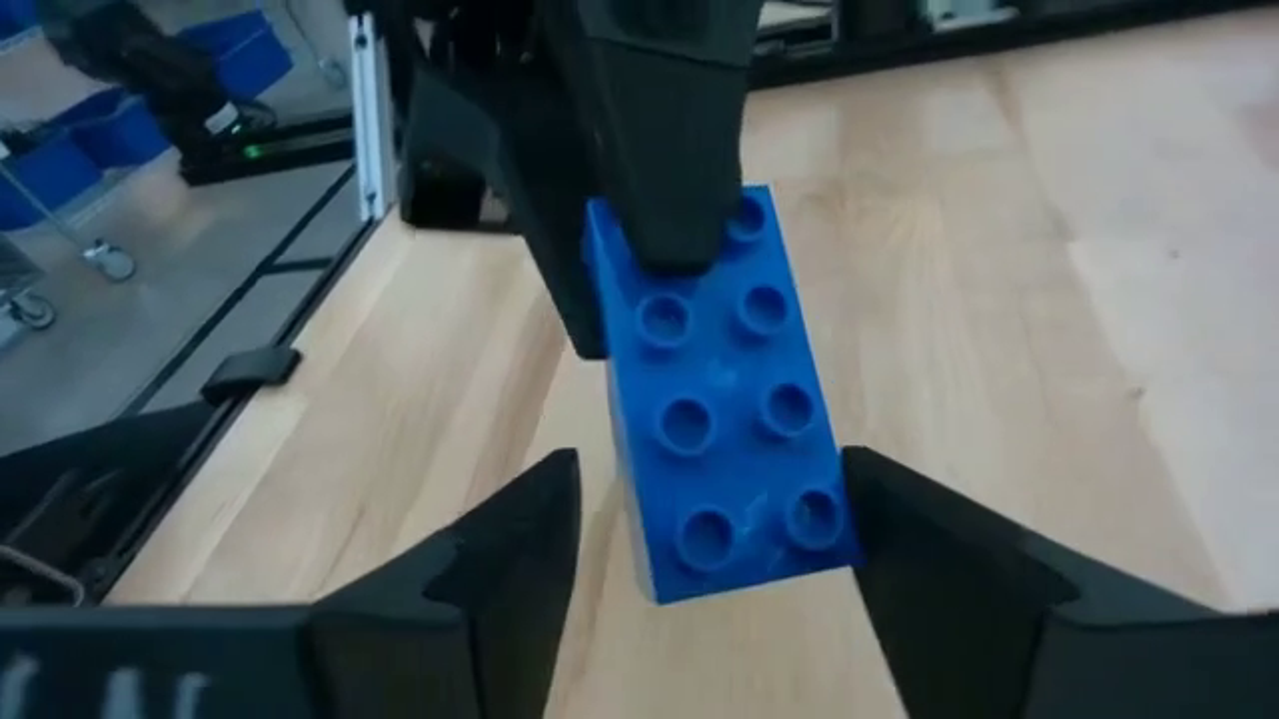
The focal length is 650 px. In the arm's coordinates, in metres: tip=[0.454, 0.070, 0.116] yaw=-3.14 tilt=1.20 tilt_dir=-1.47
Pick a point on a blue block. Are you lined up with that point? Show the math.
Blue block: at (722, 422)
Going straight down, the gripper lands at: (705, 473)
Error right in the picture ≈ 0.005 m
Error up in the picture ≈ -0.003 m
Picture right, in the arm's axes = (cos(yaw), sin(yaw)) = (cos(-3.14), sin(-3.14)) = (-1.000, -0.002)
Picture up, in the arm's axes = (-sin(yaw), cos(yaw)) = (0.002, -1.000)
Move = error right · picture right + error up · picture up = 0.005 · (-1.000, -0.002) + (-0.003) · (0.002, -1.000) = (-0.005, 0.003) m
Goal = tip + move = (0.454, 0.070) + (-0.005, 0.003) = (0.449, 0.073) m
Distance to move = √((-0.005)² + 0.003²) = 0.006 m
Lined up (within 0.02 m)? 0.006 < 0.02, so yes
